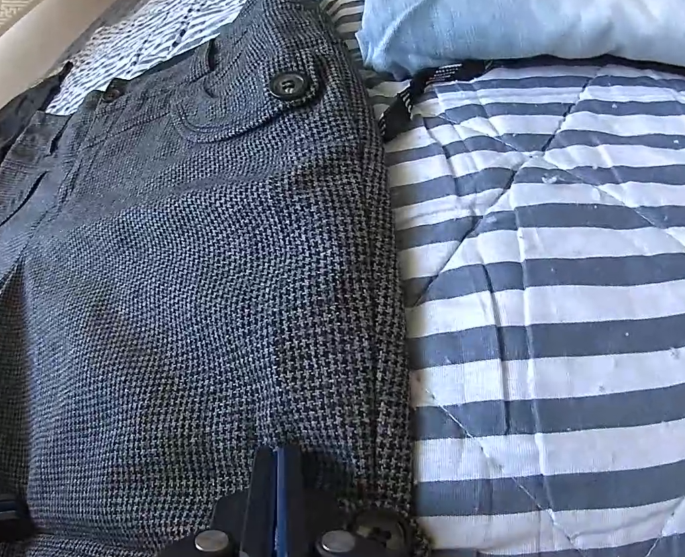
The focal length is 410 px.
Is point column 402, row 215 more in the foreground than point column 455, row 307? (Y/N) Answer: N
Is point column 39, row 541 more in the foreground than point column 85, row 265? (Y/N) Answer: Y
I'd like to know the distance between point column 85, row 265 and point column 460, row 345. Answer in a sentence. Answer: The distance from point column 85, row 265 to point column 460, row 345 is 0.184 m.
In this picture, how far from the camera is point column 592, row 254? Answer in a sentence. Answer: The estimated depth of point column 592, row 254 from the camera is 0.117 m.
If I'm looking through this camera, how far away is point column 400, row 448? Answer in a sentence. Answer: Point column 400, row 448 lies at roughly 0.106 m from the camera.
